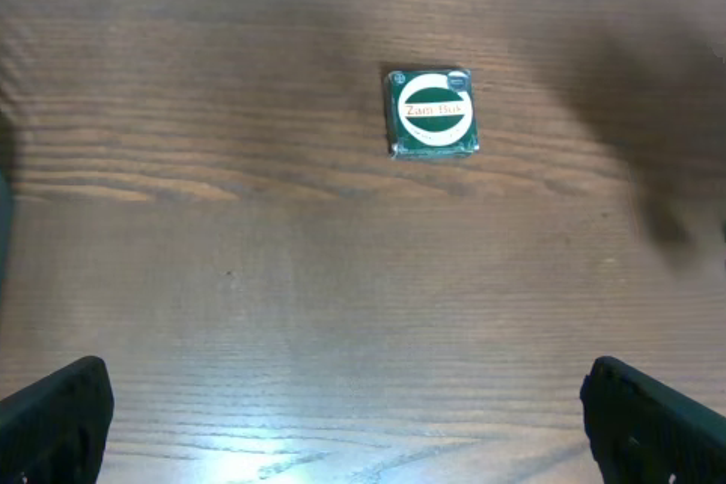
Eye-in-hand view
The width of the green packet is 6.4 cm.
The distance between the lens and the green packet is 36.1 cm.
